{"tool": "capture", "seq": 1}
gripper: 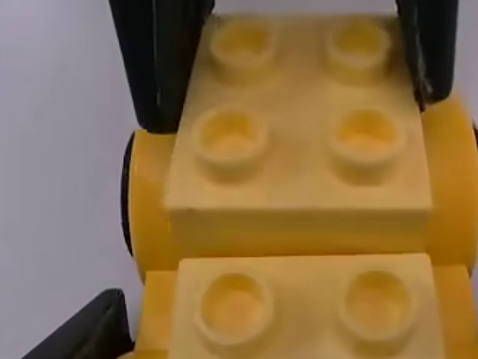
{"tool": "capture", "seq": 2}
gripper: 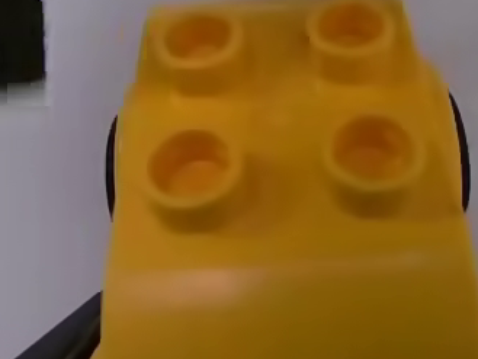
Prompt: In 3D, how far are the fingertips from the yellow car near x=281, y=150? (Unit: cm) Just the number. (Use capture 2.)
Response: 4.3

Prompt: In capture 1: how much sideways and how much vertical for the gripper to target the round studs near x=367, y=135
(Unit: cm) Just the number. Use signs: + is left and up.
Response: (-0.7, 3.6)

